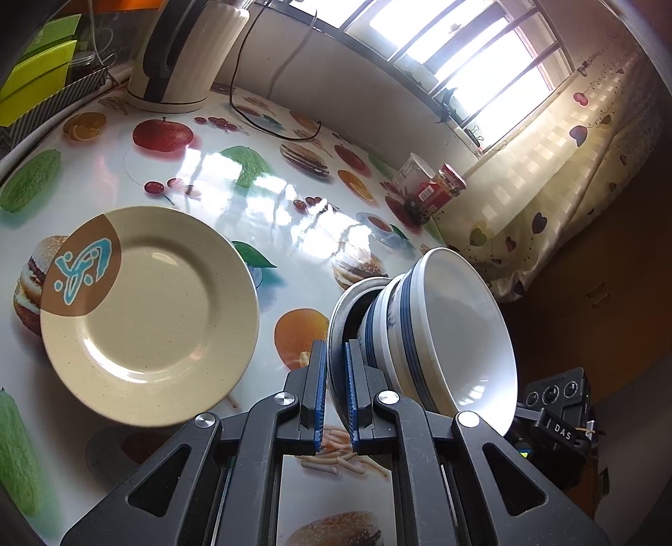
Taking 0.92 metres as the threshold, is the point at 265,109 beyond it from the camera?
nope
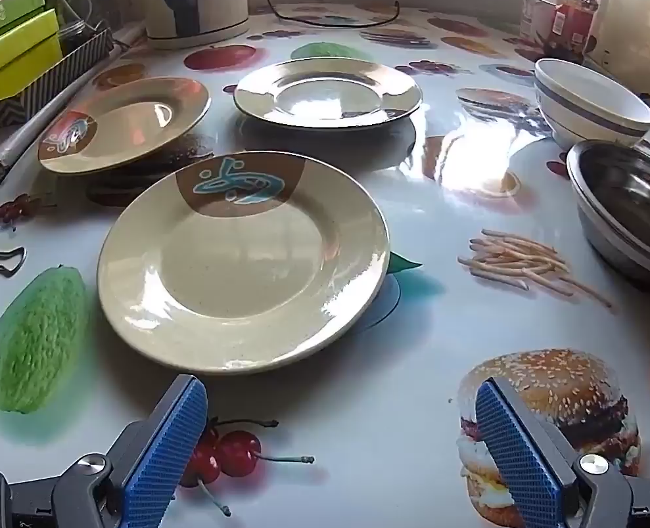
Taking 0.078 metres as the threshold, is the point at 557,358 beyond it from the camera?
yep
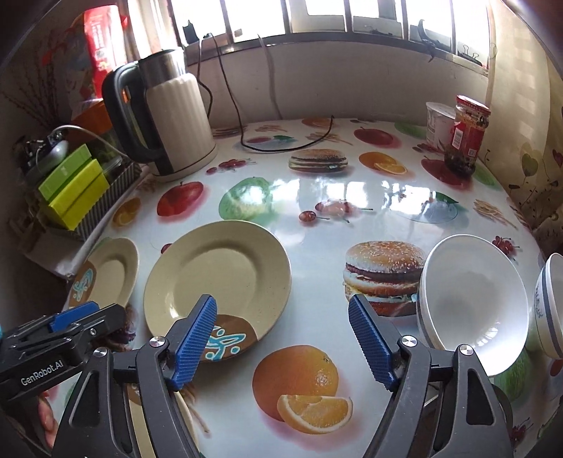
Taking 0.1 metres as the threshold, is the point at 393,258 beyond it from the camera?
yep
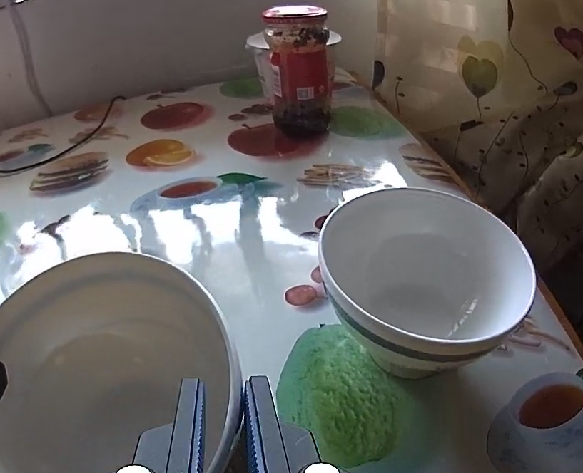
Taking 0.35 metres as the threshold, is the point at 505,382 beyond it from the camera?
nope
